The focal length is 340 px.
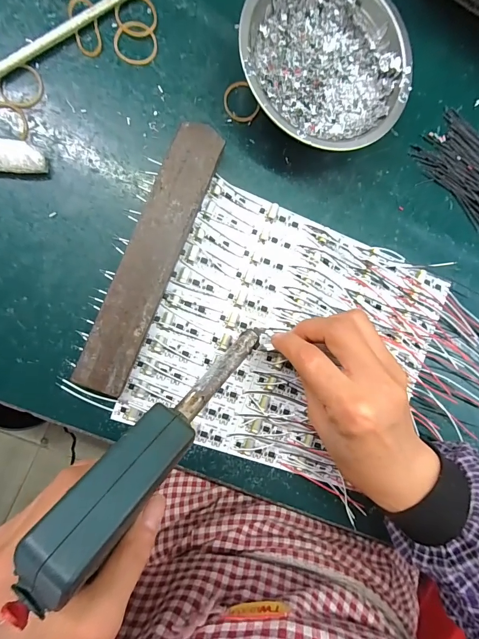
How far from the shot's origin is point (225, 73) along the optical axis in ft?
0.851

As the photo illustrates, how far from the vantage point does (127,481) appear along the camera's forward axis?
0.482 feet

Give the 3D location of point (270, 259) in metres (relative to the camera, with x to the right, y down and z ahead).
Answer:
(0.025, -0.048, 0.269)

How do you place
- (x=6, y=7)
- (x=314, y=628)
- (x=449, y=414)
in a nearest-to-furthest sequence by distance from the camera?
(x=314, y=628)
(x=6, y=7)
(x=449, y=414)

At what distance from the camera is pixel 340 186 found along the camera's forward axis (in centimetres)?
28.2

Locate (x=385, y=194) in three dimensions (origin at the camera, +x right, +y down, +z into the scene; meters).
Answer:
(0.125, -0.107, 0.290)

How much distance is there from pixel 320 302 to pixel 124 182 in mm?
175

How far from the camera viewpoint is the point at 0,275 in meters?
0.235

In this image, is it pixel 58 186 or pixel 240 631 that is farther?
pixel 58 186

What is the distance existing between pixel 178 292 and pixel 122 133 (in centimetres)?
12.2

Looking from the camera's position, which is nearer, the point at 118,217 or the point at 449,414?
the point at 118,217

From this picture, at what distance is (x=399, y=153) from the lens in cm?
29.0

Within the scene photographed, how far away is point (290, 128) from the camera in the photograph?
230 millimetres

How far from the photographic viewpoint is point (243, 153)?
0.264 metres

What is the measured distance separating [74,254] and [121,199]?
0.172 feet

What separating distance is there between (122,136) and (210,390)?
194 millimetres

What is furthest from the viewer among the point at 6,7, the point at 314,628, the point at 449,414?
the point at 449,414

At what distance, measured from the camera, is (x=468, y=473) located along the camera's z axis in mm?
243

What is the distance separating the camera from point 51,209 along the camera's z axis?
0.239 metres

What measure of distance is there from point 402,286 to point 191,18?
26.4 cm

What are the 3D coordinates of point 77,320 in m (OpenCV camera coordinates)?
(-0.118, 0.001, 0.245)

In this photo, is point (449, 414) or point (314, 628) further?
point (449, 414)

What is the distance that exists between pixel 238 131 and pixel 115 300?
0.160 m
